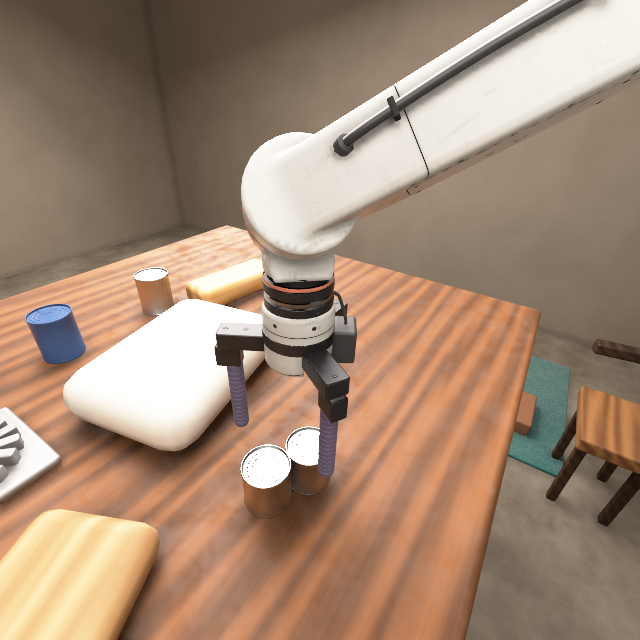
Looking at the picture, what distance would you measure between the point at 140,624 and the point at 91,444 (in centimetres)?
24.8

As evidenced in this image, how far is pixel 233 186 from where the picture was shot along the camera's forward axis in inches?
124.53

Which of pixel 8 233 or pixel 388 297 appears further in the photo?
pixel 8 233

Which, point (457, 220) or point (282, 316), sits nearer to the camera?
point (282, 316)

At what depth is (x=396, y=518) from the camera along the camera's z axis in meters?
0.43

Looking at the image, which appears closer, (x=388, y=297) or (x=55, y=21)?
(x=388, y=297)

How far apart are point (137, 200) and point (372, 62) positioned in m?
2.32

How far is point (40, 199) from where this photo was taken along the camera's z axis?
2.66m

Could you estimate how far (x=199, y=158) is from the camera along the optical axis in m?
3.24

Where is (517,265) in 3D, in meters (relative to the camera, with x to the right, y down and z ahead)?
(1.203, -0.332, 2.197)

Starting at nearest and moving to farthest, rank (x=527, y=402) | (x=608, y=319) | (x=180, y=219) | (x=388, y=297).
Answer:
(x=388, y=297)
(x=527, y=402)
(x=608, y=319)
(x=180, y=219)

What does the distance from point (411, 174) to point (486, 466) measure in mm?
430

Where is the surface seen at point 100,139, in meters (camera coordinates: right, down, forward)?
(-1.749, -1.438, 2.874)

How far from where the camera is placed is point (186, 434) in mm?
462

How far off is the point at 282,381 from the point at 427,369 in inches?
10.46

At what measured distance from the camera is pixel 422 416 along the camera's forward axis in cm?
56.4

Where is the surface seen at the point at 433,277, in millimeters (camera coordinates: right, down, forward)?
(794, -297, 2524)

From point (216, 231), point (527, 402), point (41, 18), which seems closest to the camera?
point (216, 231)

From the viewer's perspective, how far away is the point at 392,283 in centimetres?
96.2

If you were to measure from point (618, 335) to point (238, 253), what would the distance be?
7.237 ft

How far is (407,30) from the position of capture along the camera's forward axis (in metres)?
1.99

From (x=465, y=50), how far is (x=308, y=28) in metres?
2.66

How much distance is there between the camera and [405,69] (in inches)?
81.52
